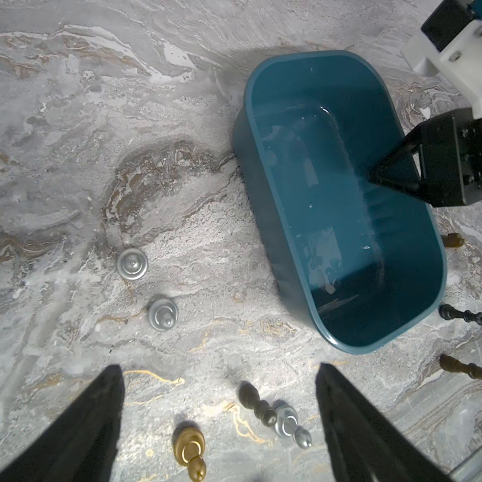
If the left side of the image is trimmed away right up to the gripper, is the brown pawn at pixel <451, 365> removed?
no

When adding a border on one side to centre the brown pawn, which side is left without a border, right or left?
left

To slide the dark teal storage box at pixel <350, 236> away from the centre of the photo, which side of it should I push, left or right?
left

